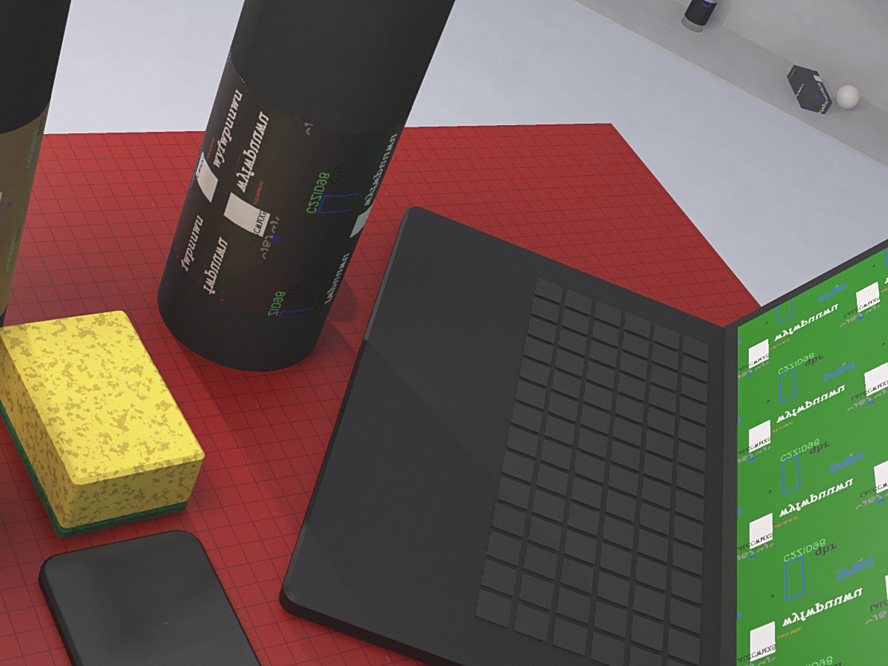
Prompt: How far is the sponge at <95, 422> away from the laptop at <602, 470>?
Response: The straight-line distance between the sponge at <95, 422> and the laptop at <602, 470> is 27.0 cm.

Prompt: How far is point <72, 599> away from point <73, 368>?
Response: The straight-line distance between point <72, 599> and point <73, 368> is 10.7 cm.

Prompt: How far is point <504, 308> away from point <869, 209>?
Response: The straight-line distance between point <504, 308> and point <869, 209> is 177.5 cm.

Prompt: How far is point <685, 96> away from point <786, 318>?
Response: The straight-line distance between point <685, 96> and point <786, 318> is 173.1 cm.

Prompt: Is it point <786, 318> or the sponge at <95, 422> that's closer to the camera?
Response: Of point <786, 318> and the sponge at <95, 422>, the one in front from the camera's view is the sponge at <95, 422>.

